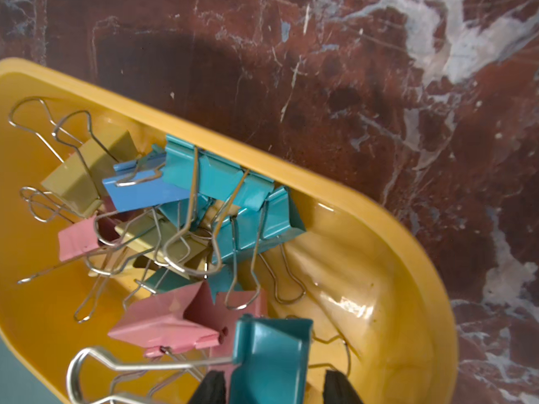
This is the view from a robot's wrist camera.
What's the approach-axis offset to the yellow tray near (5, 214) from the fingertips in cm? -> 9.3
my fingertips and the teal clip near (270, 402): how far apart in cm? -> 1.1
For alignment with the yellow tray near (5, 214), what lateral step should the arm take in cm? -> 16.7 to the left
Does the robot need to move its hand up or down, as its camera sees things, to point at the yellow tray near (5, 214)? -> up
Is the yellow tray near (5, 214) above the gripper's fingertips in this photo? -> yes
